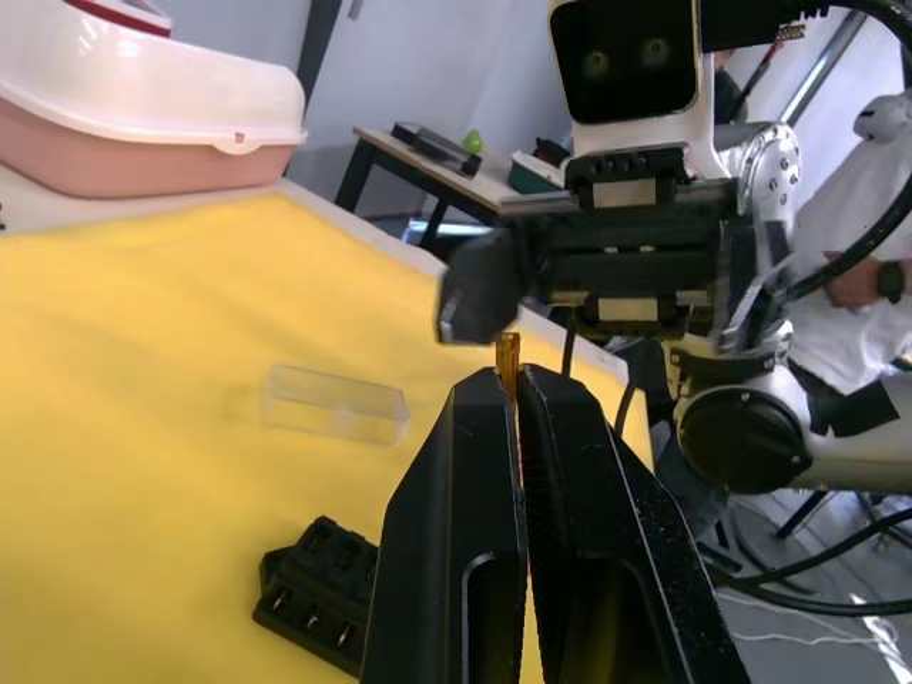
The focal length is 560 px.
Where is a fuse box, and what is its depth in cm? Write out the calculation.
Pixel: (315, 577)
Edges: (305, 649), (325, 518)
Span in pixels = √((325 − 305)² + (649 − 518)²) = 133 px
Physical span ≈ 5.2 cm
Distance from the camera = focal length × physical span / span in pixels = 560 × 5.2 / 133 = 21.9 cm
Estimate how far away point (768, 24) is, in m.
0.15
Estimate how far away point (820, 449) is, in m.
0.33
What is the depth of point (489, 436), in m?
0.07
